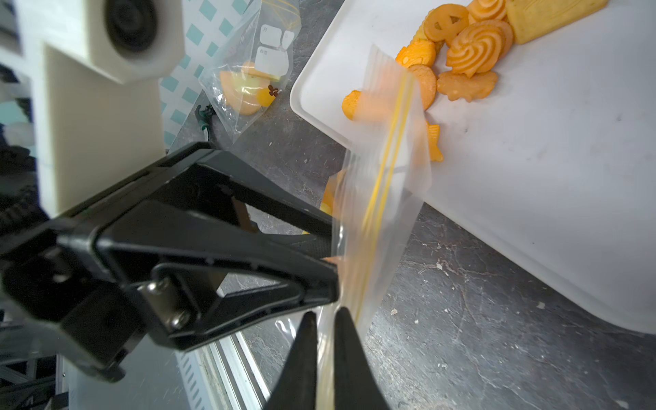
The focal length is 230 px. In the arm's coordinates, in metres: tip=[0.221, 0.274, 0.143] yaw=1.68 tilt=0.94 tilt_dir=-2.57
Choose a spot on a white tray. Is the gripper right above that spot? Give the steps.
White tray: pixel (545, 175)
Going straight down, the gripper lands at: (402, 307)
Offset right in the image ≈ 0.115 m
Offset up in the image ≈ 0.088 m
Image right, in the arm's axes = (cos(yaw), sin(yaw)) = (cos(1.68), sin(1.68)) = (-0.109, 0.994)
Image up, in the arm's axes = (-sin(yaw), cos(yaw)) = (-0.994, -0.109)
Move = offset right × image right + offset up × image up = 0.115 × (-0.109, 0.994) + 0.088 × (-0.994, -0.109) = (-0.100, 0.105) m
Goal = tip + move = (0.221, 0.274) + (-0.100, 0.105) = (0.121, 0.379) m
Distance to move = √((-0.100)² + 0.105²) = 0.145 m
Lined up (within 0.02 m)? 0.145 ≥ 0.02, so no
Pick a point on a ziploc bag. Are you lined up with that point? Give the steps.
Ziploc bag: pixel (247, 76)
Going straight down, the gripper lands at: (402, 307)
Offset right in the image ≈ -0.156 m
Offset up in the image ≈ 0.261 m
Image right, in the arm's axes = (cos(yaw), sin(yaw)) = (cos(1.68), sin(1.68)) = (-0.109, 0.994)
Image up, in the arm's axes = (-sin(yaw), cos(yaw)) = (-0.994, -0.109)
Move = offset right × image right + offset up × image up = -0.156 × (-0.109, 0.994) + 0.261 × (-0.994, -0.109) = (-0.242, -0.184) m
Goal = tip + move = (0.221, 0.274) + (-0.242, -0.184) = (-0.021, 0.090) m
Distance to move = √((-0.242)² + (-0.184)²) = 0.304 m
Lined up (within 0.02 m)? 0.304 ≥ 0.02, so no
